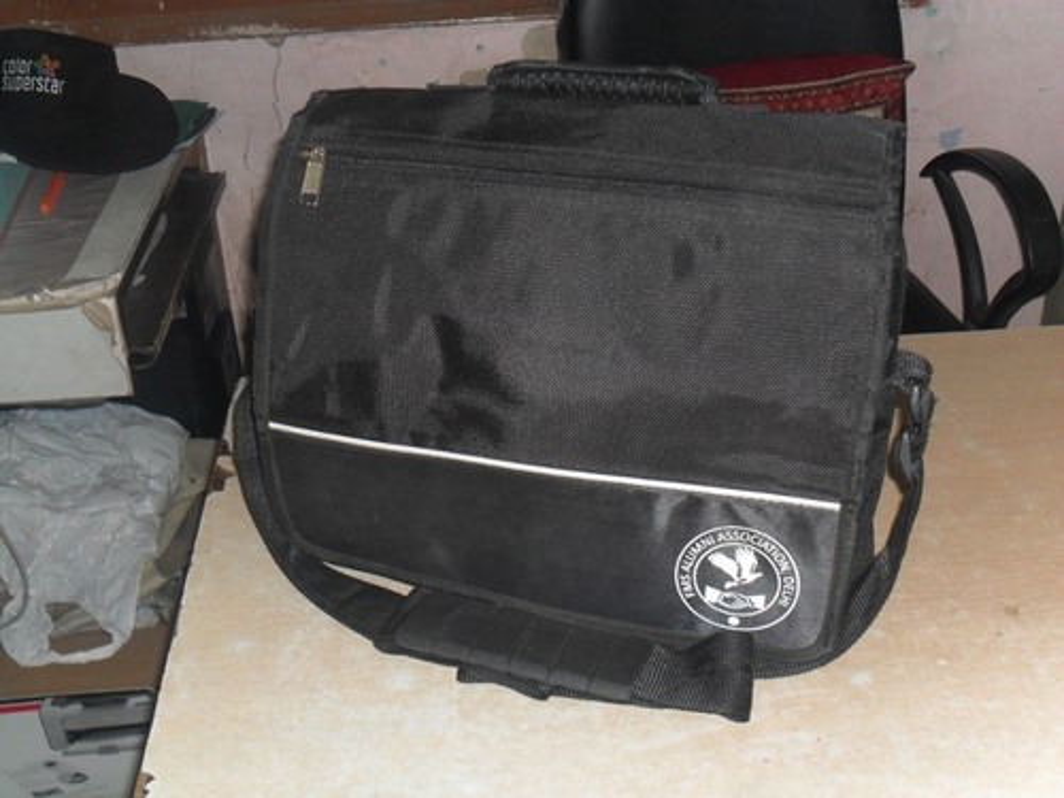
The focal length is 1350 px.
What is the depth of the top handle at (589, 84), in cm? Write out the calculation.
Edges: (487, 75), (717, 88)
Physical size ≈ 14.2 cm
Apparent size = √((717 − 487)² + (88 − 75)²) = 230 px
Depth = focal length × physical size / apparent size = 1350 × 14.2 / 230 = 83.3 cm
